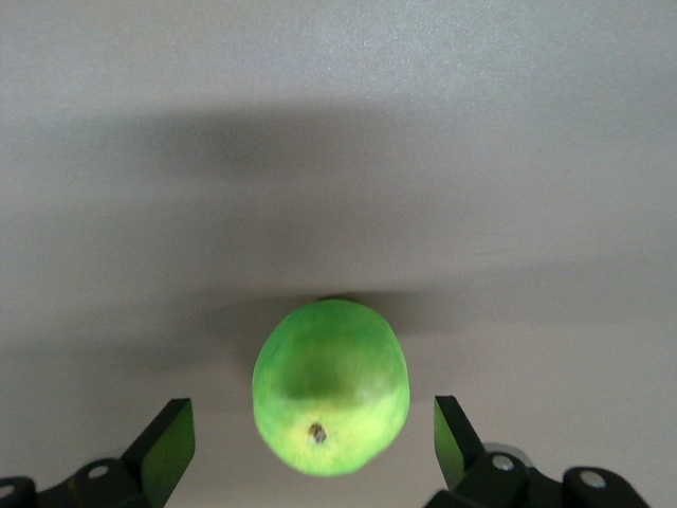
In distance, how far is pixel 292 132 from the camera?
19.8cm

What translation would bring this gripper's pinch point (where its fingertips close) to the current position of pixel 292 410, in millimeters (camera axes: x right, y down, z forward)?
(-11, 10, 21)

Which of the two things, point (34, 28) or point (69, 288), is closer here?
point (34, 28)

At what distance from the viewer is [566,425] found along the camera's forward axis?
0.264 meters

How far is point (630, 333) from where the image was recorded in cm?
23.7

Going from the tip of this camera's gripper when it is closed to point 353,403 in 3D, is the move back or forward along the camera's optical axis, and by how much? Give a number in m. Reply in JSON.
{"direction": "forward", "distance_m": 0.019}

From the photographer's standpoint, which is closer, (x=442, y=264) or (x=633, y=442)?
(x=442, y=264)

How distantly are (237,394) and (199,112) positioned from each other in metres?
0.169

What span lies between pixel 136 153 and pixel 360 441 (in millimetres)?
176

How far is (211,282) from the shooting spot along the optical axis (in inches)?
9.02

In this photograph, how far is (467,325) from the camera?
23.7cm

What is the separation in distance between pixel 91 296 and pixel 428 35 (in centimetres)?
22.6

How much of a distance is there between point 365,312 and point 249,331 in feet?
0.233

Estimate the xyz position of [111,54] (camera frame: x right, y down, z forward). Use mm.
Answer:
(-105, -92, 186)

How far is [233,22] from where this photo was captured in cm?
18.0

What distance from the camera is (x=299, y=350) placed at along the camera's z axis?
19.4cm

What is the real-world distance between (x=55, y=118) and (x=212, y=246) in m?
0.096

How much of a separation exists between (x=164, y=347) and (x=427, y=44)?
0.219 meters

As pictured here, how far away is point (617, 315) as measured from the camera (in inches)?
9.17

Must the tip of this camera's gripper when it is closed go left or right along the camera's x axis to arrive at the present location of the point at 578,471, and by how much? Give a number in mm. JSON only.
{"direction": "right", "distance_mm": 69}

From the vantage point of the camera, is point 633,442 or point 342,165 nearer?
point 342,165

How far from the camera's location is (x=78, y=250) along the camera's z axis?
0.223 meters

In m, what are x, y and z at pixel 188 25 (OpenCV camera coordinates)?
(-0.068, -0.102, 0.181)

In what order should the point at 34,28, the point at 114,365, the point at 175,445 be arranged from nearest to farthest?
the point at 175,445 → the point at 34,28 → the point at 114,365

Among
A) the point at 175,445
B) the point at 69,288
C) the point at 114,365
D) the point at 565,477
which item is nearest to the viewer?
the point at 565,477

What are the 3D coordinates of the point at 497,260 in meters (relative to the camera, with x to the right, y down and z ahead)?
(0.085, 0.003, 0.221)

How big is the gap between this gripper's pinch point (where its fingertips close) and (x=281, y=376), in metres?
0.032
